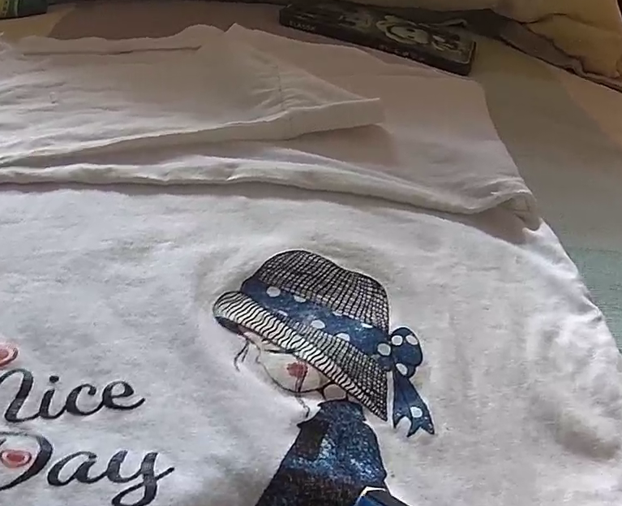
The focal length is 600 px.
1. Let me know the depth of the white t-shirt at pixel [103, 299]. Report lengths in centimetres.
20.1
2. Could you estimate how far point [176, 246] is from the camera, in centimetres?
22.8
3. What's the camera's distance to point [585, 43], in centimetres?
50.8
4. Using depth, how far is the white t-shirt at pixel [103, 299] from point [611, 321], in centimetres?
20.2
5. Any idea how far point [585, 43] is from point [586, 389], in centimetres?
42.9
6. Of the two, point [611, 321] and point [66, 436], which is closest to the camera?
point [66, 436]
7. From the camera's viewpoint, is point [586, 389] closer in than point [362, 10]? Write 1 for yes and 0 for no.
1
